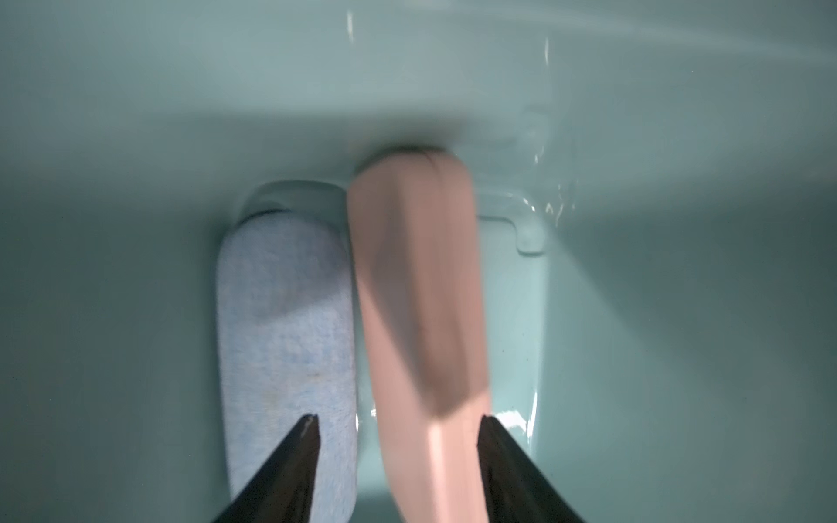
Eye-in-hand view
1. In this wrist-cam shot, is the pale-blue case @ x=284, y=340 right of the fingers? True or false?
False
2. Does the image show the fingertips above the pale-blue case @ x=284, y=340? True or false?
False.
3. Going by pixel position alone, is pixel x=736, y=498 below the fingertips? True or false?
True.
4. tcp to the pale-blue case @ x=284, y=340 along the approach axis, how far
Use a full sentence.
The forward distance from the fingertips along the tool axis to the pale-blue case @ x=284, y=340 is 1.5in.
